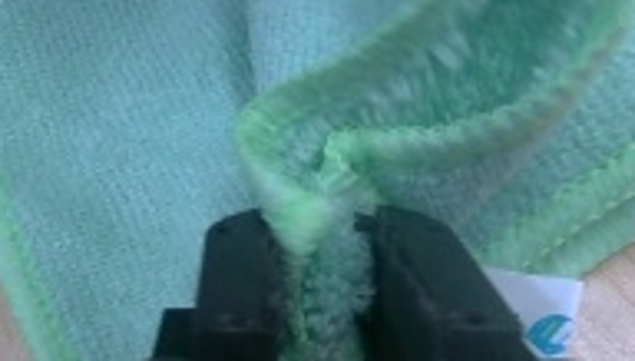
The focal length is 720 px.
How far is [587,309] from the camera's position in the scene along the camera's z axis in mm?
112

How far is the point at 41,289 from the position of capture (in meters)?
0.12

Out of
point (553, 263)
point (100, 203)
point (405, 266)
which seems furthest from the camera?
point (100, 203)

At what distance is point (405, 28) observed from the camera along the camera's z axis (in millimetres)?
109

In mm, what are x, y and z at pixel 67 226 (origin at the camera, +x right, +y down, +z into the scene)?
(-45, 8, 126)

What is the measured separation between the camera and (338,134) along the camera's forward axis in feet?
0.32

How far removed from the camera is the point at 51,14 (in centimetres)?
14.6

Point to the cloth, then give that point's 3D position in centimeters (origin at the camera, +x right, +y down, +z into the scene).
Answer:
[107,64], at (-4.1, -2.3, 14.0)

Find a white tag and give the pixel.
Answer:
[534, 316]

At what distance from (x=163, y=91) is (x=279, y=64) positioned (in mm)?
29

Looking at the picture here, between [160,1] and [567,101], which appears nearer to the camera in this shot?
[567,101]

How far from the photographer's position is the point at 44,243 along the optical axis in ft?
0.41

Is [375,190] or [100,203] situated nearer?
[375,190]

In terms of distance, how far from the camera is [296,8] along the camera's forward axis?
122 mm

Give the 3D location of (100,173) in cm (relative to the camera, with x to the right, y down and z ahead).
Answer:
(-4.0, -0.1, 13.0)

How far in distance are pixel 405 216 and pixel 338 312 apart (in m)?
0.01

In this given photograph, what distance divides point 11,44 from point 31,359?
0.06m

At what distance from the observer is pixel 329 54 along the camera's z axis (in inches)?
4.19
